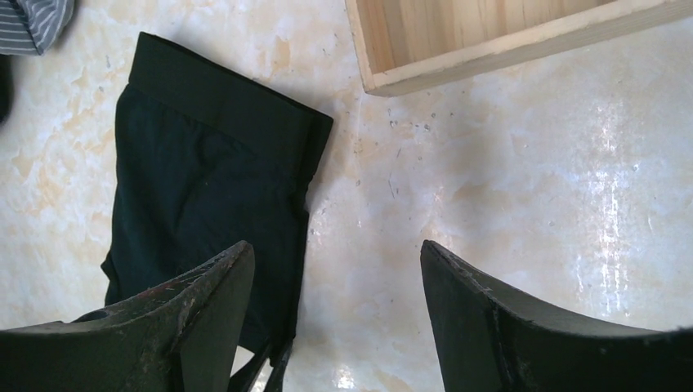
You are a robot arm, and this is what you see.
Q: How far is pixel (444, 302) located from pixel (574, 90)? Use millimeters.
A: 132 millimeters
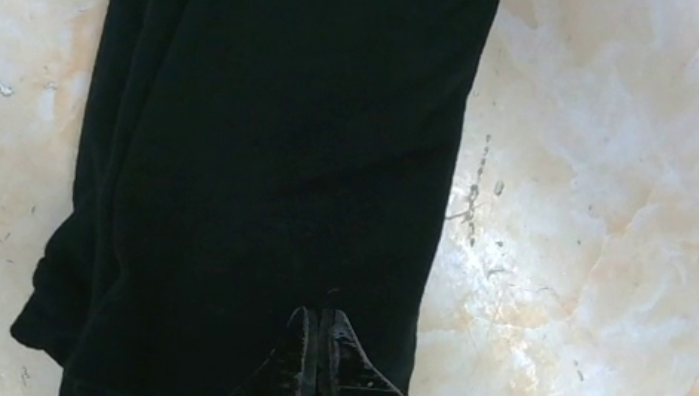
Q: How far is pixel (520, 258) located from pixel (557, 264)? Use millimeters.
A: 12 millimeters
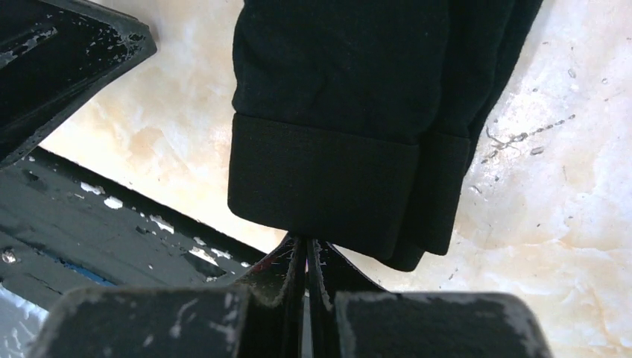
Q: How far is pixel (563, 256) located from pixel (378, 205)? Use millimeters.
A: 84 millimeters
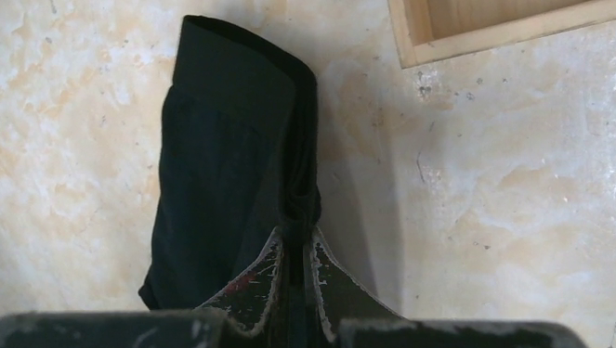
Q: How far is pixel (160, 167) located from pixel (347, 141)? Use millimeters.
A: 133 millimeters
